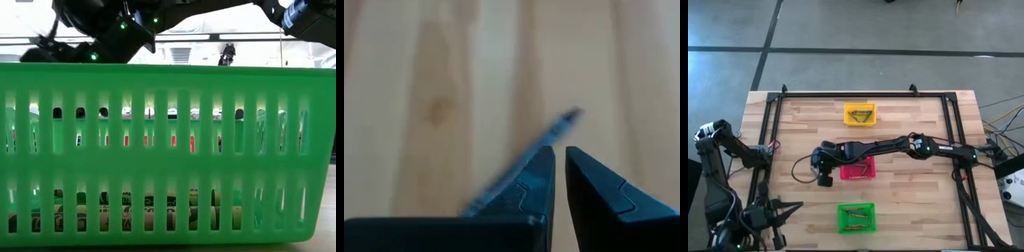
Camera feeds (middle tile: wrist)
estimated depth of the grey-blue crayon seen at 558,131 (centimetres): 15
